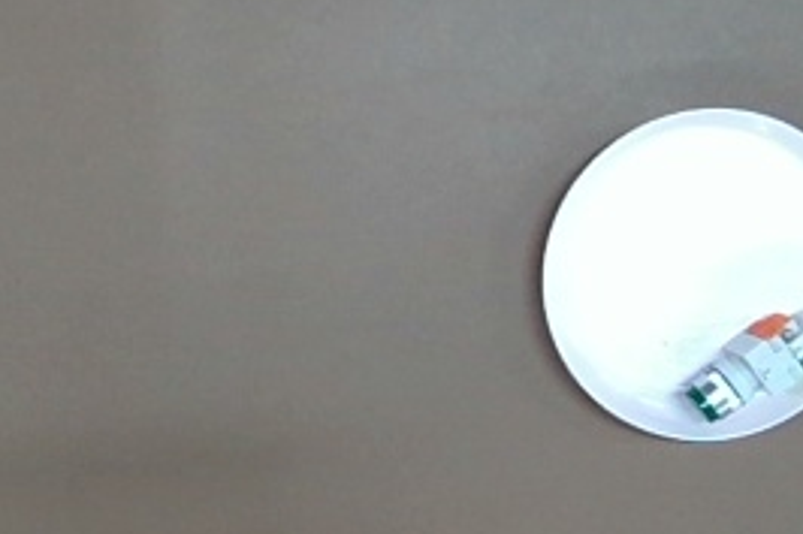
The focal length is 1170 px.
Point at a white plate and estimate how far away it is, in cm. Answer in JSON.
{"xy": [716, 218], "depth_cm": 65.4}
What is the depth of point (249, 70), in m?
0.660
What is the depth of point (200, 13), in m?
0.657
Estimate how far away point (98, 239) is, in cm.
67.5
